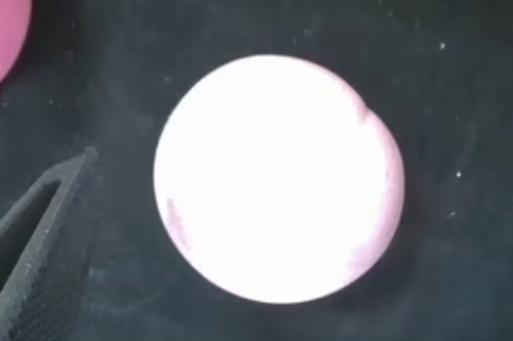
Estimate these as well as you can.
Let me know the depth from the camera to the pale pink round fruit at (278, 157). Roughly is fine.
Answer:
Approx. 14 cm
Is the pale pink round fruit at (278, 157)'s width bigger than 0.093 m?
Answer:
Nope
